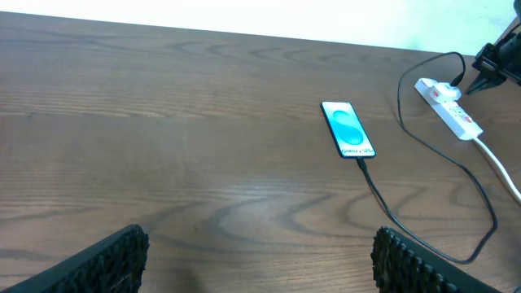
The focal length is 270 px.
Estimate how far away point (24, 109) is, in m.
0.442
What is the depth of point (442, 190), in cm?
49.7
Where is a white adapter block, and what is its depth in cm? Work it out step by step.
Position in the image: (440, 94)
Opposite edges: (428, 78), (477, 135)
Span in the image = sqrt((477 - 428)^2 + (135 - 78)^2) = 75 px
True span: about 18.0 cm
Depth = focal length * true span / span in the image = 270 * 18.0 / 75 = 64.8 cm
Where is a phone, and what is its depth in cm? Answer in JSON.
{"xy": [355, 147], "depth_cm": 51.8}
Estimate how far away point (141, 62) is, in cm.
58.1
